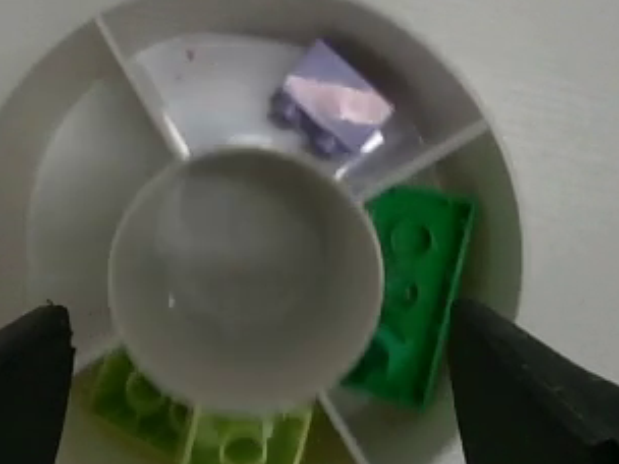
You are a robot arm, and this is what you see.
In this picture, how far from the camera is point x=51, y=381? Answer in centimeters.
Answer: Roughly 13.7 cm from the viewpoint.
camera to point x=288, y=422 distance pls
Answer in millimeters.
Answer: Close to 223 mm.
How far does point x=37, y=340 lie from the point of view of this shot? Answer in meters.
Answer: Its depth is about 0.129 m.
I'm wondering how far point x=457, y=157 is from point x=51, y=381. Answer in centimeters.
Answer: 13.5 cm
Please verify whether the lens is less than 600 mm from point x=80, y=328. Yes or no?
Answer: yes
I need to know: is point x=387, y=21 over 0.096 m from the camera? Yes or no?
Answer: yes
